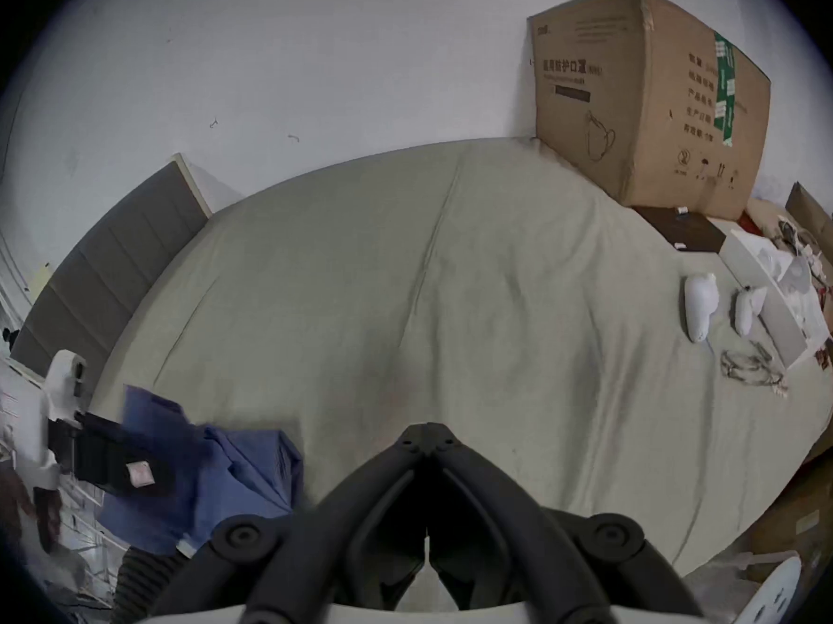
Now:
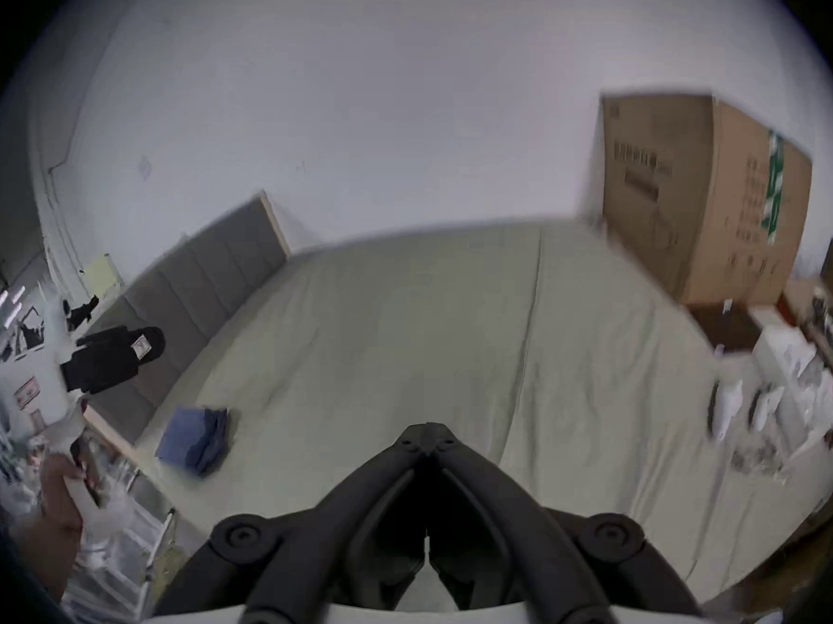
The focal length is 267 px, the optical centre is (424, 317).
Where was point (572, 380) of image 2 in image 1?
[490, 273]
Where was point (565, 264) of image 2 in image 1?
[487, 171]
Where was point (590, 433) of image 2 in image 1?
[518, 333]
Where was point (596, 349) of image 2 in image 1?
[521, 241]
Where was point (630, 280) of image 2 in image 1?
[563, 181]
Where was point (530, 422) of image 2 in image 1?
[433, 325]
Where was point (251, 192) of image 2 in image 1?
[168, 158]
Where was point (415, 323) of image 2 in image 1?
[311, 243]
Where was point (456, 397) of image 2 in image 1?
[343, 307]
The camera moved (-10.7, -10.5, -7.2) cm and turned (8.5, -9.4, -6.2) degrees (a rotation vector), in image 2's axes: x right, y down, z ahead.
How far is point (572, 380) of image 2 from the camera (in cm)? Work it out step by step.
Same point in image 1: (490, 273)
Lens distortion: too large to triangulate
Depth by eye ≈ 41.1 cm
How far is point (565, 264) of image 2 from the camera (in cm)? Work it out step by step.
Same point in image 1: (487, 171)
Lens distortion: too large to triangulate
Depth by eye ≈ 68.0 cm
